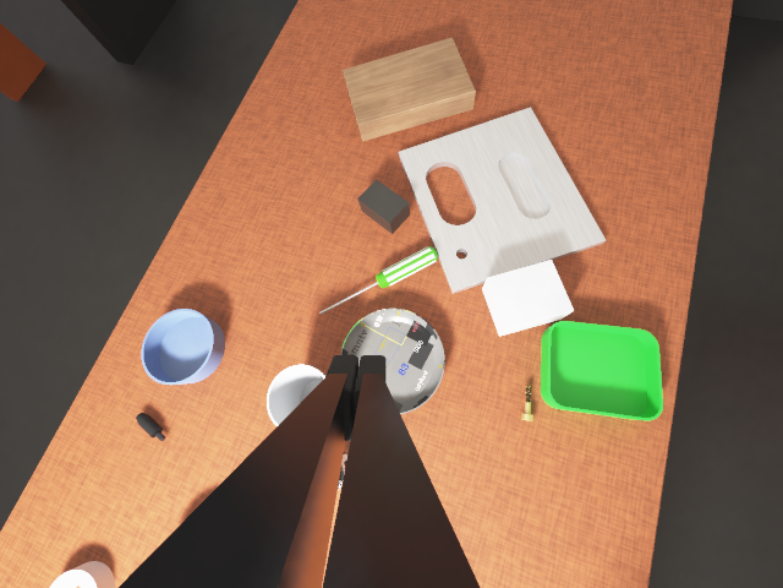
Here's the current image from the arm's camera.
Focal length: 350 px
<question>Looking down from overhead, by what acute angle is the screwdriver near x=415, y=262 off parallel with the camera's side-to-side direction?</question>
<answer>roughly 27 deg</answer>
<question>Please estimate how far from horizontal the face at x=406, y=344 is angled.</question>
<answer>roughly 0 deg</answer>
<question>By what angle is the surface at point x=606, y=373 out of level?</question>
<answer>roughly 0 deg</answer>
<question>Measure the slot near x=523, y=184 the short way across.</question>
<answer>roughly 4cm</answer>
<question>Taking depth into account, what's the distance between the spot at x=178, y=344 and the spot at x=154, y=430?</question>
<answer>roughly 9cm</answer>
